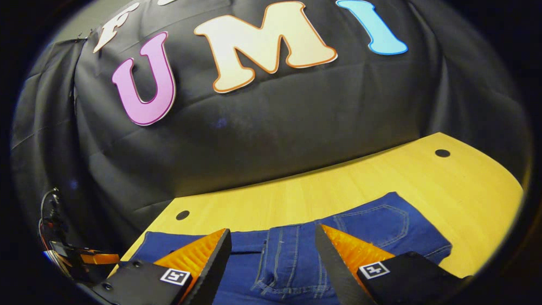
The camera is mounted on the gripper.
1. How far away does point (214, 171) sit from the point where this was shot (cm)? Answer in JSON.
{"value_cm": 54.6}
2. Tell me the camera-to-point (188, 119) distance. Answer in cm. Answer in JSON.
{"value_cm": 46.5}
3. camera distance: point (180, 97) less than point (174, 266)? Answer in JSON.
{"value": false}
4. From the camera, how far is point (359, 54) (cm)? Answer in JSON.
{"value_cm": 38.1}
